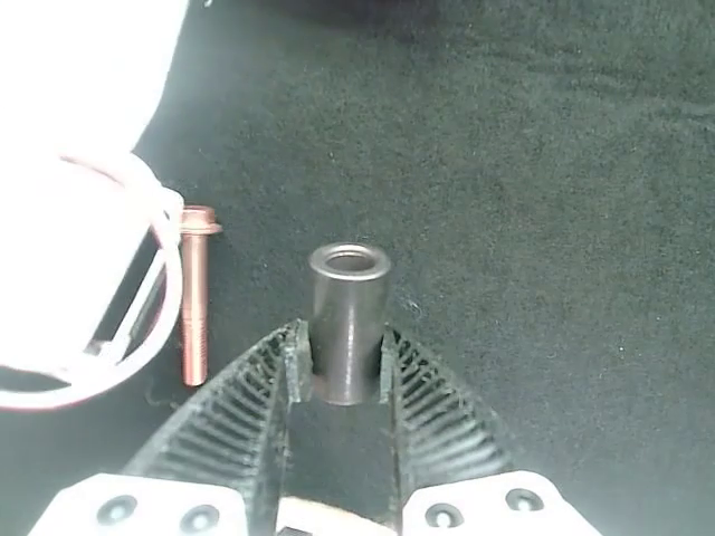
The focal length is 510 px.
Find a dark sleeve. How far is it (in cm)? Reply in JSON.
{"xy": [349, 318], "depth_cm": 12.0}
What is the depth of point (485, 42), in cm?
21.2
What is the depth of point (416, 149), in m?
0.218
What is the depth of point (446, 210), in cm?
22.1
